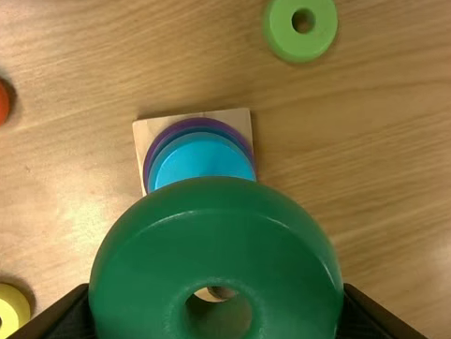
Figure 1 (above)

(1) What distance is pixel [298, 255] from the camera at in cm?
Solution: 7.2 cm
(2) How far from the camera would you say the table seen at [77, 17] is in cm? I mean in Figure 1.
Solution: 25.6 cm
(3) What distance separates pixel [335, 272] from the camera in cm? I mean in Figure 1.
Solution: 7.6 cm
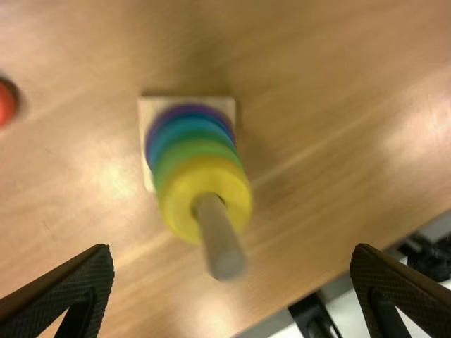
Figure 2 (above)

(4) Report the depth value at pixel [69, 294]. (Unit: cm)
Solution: 6.5 cm
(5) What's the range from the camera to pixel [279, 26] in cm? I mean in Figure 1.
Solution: 25.6 cm
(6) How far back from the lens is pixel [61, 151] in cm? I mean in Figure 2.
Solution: 24.5 cm
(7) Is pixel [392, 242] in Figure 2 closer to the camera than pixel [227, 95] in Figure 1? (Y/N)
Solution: N
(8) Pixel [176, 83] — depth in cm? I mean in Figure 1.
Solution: 27.2 cm
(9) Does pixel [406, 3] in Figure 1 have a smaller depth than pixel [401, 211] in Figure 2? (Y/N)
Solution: Y
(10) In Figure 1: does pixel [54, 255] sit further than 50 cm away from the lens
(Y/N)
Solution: N
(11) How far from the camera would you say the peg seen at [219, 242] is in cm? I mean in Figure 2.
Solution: 10.2 cm
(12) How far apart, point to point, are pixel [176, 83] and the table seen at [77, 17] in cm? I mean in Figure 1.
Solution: 8.2 cm
